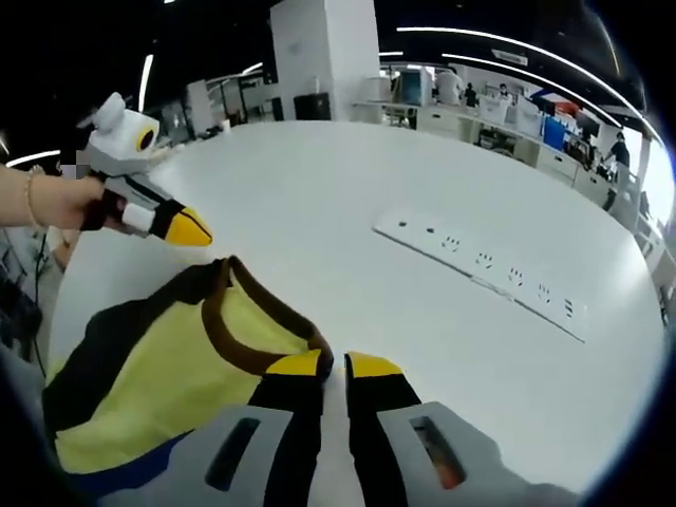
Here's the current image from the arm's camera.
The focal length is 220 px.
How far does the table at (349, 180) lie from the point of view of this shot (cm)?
The camera is 36.3 centimeters from the table at (349, 180).
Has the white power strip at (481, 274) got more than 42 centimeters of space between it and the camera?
Nope.
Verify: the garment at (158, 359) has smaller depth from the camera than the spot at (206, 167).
Yep.
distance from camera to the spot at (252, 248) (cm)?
It's about 24.7 centimeters away.
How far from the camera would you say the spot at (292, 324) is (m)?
Around 0.158 meters.
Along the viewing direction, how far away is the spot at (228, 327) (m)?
Maybe 0.161 meters.
